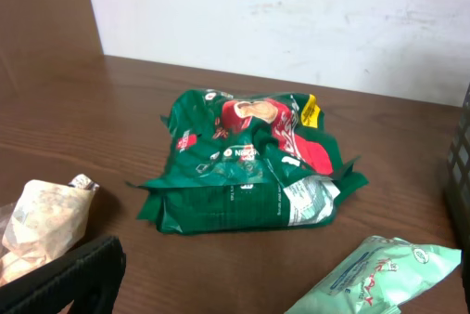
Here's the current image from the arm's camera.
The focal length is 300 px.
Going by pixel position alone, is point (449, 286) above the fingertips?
no
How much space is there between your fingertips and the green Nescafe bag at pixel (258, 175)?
about 18.1 centimetres
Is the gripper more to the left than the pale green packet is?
yes
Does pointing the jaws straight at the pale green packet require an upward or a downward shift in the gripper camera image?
down
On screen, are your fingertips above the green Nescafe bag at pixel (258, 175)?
no
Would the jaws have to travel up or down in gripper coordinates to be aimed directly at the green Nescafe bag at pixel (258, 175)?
down
